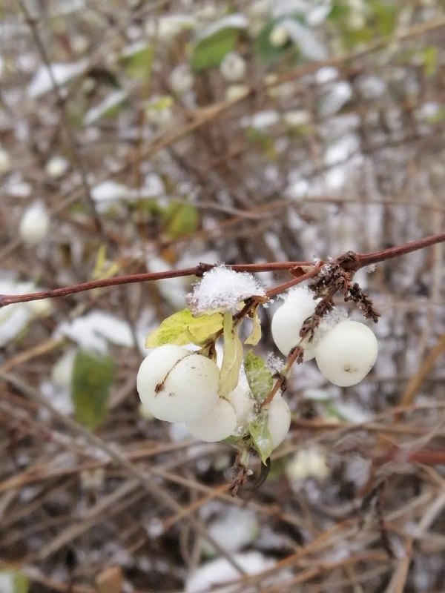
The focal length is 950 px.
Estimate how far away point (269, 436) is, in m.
0.148
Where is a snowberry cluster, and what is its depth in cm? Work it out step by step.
Position in the image: (251, 399)
Edge pixels: (137, 388), (371, 330)
Apparent size = sqrt((371 - 137)^2 + (388 - 330)^2) = 241 px
Actual size: about 3.8 cm
Depth = focal length * actual size / apparent size = 950 * 3.8 / 241 = 15.0 cm
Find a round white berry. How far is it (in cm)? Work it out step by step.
Position in the image: (177, 384)
Edge pixels: (138, 372), (217, 396)
Apparent size = sqrt((217 - 138)^2 + (396 - 372)^2) = 83 px
Actual size: about 1.3 cm
Depth = focal length * actual size / apparent size = 950 * 1.3 / 83 = 14.9 cm
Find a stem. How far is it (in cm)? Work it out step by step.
Position in the image: (282, 376)
Edge pixels: (262, 408), (299, 347)
Apparent size = sqrt((299 - 262)^2 + (408 - 347)^2) = 71 px
Actual size: about 1.1 cm
Depth = focal length * actual size / apparent size = 950 * 1.1 / 71 = 14.7 cm
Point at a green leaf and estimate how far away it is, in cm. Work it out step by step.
Position in the image: (230, 356)
Edge pixels: (227, 394), (231, 313)
Apparent size = sqrt((231 - 227)^2 + (394 - 313)^2) = 81 px
Actual size: about 1.3 cm
Depth = focal length * actual size / apparent size = 950 * 1.3 / 81 = 15.2 cm
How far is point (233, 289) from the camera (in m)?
0.147
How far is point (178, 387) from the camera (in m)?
0.144
